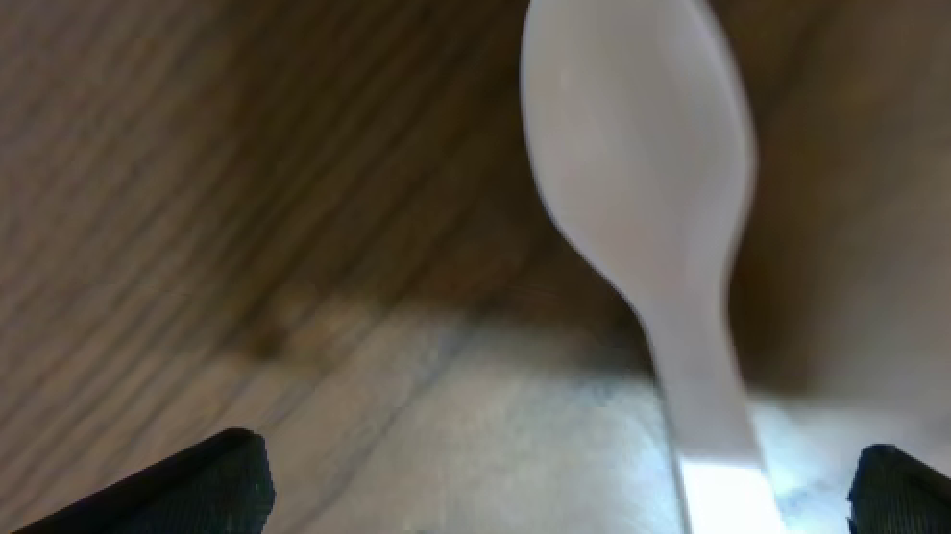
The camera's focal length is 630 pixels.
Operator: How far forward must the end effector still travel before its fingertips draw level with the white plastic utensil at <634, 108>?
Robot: 1.1 in
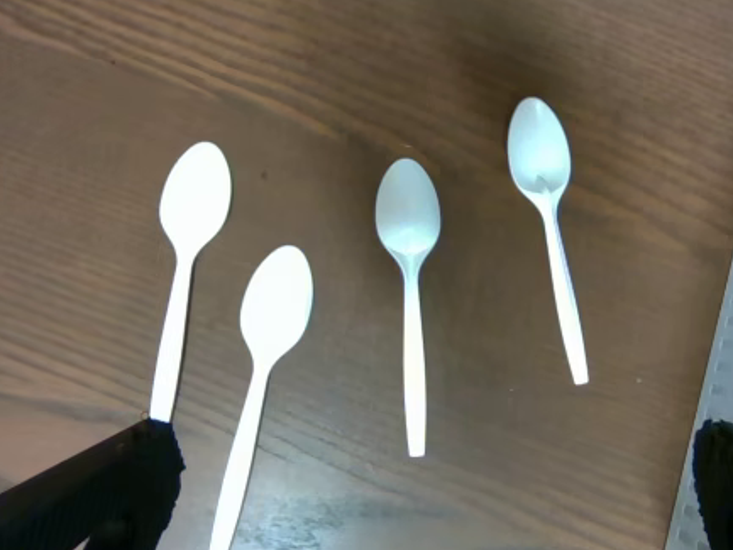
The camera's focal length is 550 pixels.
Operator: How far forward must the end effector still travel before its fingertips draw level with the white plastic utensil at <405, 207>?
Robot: 8.9 in
